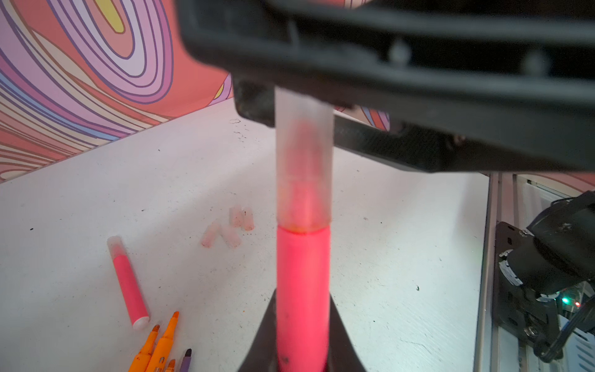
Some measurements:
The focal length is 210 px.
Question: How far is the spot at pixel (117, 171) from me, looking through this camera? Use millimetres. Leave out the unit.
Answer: 398

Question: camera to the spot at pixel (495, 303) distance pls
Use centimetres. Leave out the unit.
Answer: 29.0

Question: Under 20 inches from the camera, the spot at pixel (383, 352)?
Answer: Yes

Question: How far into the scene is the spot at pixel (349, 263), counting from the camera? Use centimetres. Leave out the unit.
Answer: 31.6

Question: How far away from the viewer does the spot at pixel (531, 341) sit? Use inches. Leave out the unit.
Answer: 10.2

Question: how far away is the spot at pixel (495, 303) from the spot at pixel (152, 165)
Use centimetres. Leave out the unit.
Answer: 61.5

